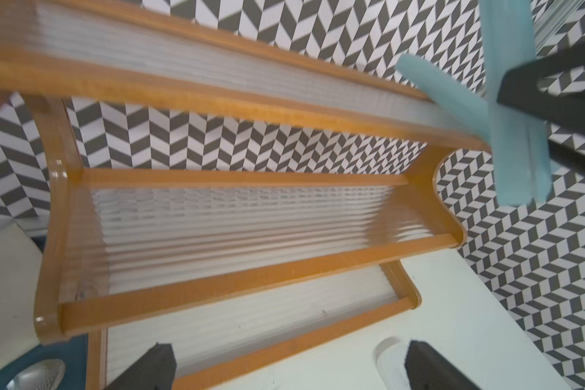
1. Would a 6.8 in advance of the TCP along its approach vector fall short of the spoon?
No.
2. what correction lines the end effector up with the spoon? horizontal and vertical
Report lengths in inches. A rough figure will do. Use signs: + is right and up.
-9, -6
